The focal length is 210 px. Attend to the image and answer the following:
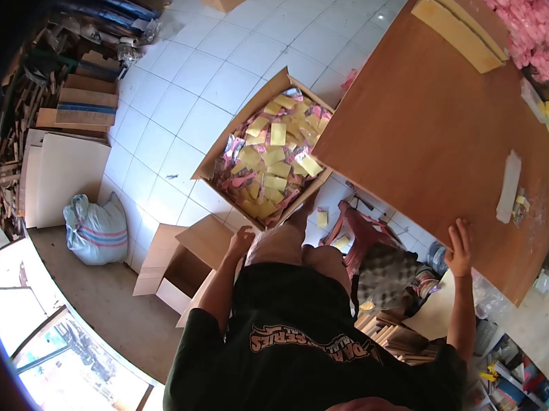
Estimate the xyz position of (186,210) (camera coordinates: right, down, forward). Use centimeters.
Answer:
(-65.6, 3.3, 148.5)

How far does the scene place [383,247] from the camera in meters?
0.72

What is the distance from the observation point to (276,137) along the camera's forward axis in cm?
86.9

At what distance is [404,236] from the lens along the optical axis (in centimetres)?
136.2

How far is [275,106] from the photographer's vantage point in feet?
2.90

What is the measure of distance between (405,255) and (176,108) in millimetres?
1742

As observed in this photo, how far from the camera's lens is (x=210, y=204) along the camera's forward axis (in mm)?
1451

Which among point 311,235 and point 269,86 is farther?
point 311,235

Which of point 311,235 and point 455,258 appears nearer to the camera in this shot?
point 455,258

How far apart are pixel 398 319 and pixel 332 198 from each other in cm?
97.8

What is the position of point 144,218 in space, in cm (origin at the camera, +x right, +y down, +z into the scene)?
(-111.9, 9.8, 157.6)

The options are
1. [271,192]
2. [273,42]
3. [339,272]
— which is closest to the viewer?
[339,272]

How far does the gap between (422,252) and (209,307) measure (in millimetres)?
1619

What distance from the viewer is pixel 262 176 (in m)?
0.95

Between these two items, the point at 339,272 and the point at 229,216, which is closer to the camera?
the point at 339,272

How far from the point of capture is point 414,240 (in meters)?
1.35

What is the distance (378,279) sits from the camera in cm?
69.4

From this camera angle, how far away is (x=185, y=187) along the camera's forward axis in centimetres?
143.6

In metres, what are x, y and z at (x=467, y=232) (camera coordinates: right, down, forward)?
(0.447, 0.060, 0.341)

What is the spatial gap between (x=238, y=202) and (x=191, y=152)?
0.72 metres

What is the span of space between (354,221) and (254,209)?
479 millimetres

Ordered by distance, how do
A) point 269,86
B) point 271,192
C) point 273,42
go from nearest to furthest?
point 269,86 → point 271,192 → point 273,42

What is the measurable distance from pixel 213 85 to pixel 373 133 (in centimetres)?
136.1
